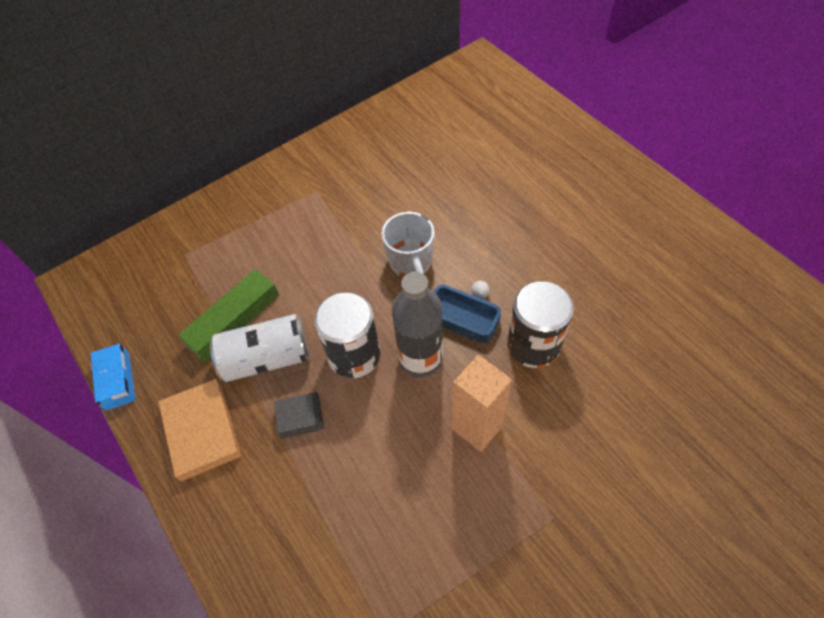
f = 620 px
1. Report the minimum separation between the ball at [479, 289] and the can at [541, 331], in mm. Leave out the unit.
61
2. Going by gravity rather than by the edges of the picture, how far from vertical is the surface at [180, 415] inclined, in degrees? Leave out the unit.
90
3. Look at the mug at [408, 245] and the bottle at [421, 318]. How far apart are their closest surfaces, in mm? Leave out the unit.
59
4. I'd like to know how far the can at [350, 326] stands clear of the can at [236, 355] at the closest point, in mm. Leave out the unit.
21
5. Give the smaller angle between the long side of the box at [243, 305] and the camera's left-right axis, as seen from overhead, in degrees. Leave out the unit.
49
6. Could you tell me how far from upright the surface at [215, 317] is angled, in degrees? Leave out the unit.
90
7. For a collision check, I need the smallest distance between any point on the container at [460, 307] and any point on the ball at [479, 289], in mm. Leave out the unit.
7
